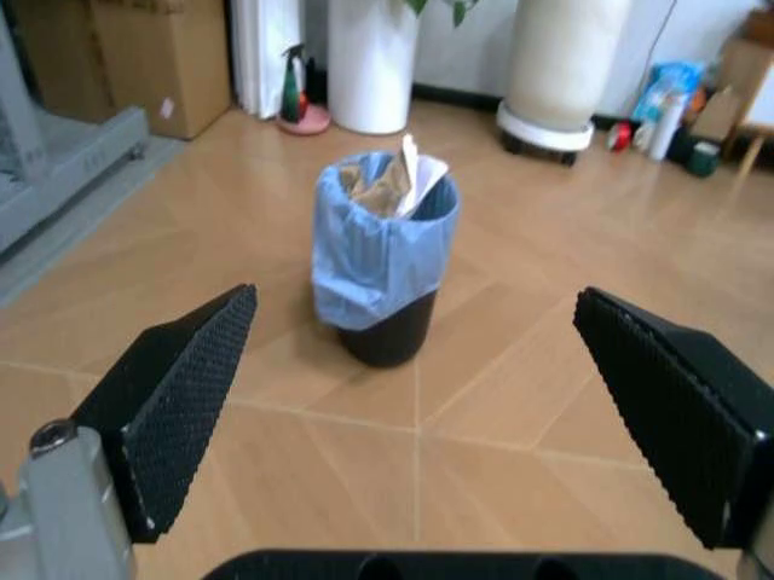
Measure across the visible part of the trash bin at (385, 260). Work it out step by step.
Physical span ~ 21.9 cm
Opposite edges: (314, 244), (442, 274)
Apparent span = sqrt((442 - 314)**2 + (274 - 244)**2) = 131 px
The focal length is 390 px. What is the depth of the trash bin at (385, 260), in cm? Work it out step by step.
Distance from the camera = focal length * physical span / apparent span = 390 * 21.9 / 131 = 65.2 cm
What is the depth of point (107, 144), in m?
1.065
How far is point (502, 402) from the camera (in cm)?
73.5
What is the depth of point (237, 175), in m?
1.219
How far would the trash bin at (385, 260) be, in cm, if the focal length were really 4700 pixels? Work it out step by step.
Distance from the camera = focal length * physical span / apparent span = 4700 * 21.9 / 131 = 785.7 cm
